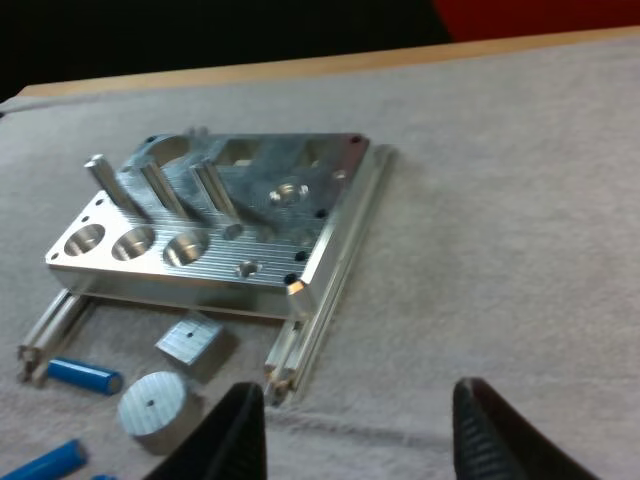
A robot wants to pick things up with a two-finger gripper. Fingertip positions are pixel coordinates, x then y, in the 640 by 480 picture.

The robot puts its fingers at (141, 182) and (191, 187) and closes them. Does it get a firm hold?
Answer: Yes

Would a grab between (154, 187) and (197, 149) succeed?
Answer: No

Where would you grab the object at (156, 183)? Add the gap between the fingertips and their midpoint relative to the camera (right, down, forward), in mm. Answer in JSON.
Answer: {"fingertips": [[140, 200], [182, 179]], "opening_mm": 39, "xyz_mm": [-143, -52, 525]}

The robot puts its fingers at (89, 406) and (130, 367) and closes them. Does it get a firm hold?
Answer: Yes

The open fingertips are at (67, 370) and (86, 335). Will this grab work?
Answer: No

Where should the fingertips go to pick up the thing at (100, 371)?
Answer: [[70, 399], [100, 358]]

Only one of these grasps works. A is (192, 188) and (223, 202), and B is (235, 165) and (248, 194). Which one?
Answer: A

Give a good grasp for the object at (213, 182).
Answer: [[182, 190], [245, 190]]

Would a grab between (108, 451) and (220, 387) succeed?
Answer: Yes

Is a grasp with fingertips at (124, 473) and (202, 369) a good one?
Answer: No

